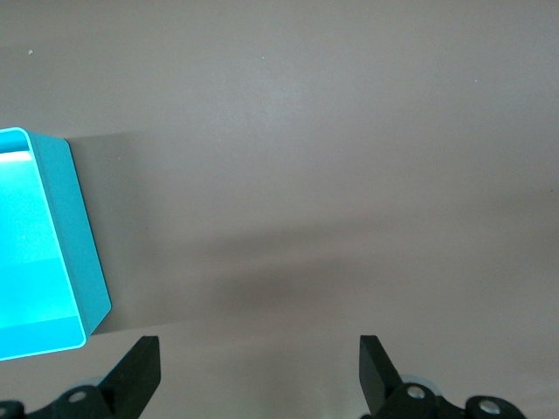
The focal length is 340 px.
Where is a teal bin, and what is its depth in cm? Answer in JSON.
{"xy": [55, 301], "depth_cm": 58.8}
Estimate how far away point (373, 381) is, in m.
0.127
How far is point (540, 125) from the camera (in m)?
0.549
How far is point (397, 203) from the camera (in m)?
0.569
